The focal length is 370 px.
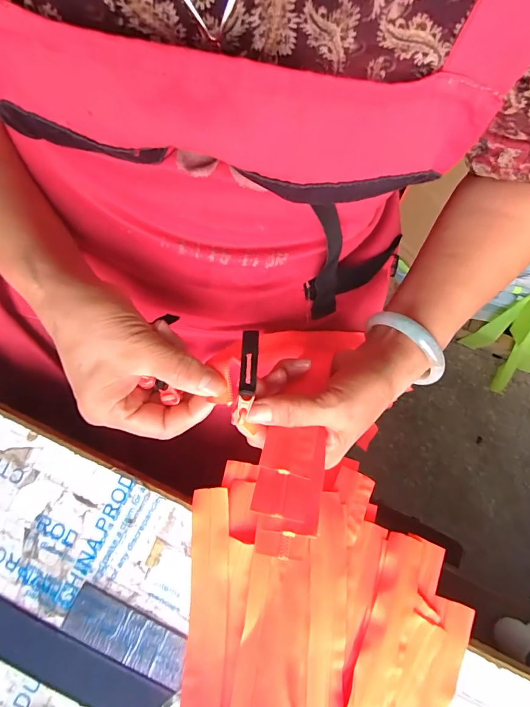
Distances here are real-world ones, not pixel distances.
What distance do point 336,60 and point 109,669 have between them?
43.6 cm

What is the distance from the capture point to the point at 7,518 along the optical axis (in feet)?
1.050

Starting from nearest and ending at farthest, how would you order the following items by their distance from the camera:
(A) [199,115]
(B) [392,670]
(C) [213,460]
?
(A) [199,115]
(B) [392,670]
(C) [213,460]

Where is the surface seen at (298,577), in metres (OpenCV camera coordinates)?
(0.026, 0.176, 0.291)

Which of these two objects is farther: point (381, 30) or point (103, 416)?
point (103, 416)

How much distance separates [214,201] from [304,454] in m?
0.177

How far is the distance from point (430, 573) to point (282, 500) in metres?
0.186

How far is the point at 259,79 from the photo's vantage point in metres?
0.154

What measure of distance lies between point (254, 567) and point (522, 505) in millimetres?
1046

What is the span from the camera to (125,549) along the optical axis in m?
0.315

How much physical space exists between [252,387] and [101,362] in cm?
9.3

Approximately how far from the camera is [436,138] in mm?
200

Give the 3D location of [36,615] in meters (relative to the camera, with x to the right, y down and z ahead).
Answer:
(-0.188, 0.216, 0.305)

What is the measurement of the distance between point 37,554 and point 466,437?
1.110 m

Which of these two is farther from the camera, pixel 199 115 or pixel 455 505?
pixel 455 505

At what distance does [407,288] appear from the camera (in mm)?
307

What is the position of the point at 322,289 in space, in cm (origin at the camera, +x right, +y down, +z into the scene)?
(4.9, -5.5, 31.7)

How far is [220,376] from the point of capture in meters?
0.242

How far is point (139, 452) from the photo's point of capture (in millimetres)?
460

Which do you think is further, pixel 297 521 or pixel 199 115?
pixel 297 521

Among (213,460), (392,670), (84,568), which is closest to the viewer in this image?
(392,670)

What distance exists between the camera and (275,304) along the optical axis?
32.5 cm

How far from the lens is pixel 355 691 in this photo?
0.273 meters
